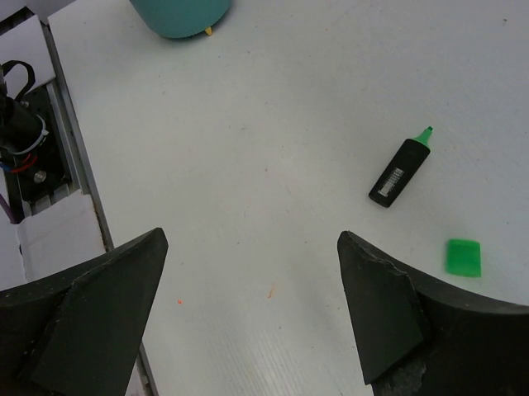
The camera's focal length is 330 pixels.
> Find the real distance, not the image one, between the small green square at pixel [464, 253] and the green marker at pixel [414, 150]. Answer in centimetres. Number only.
10.9
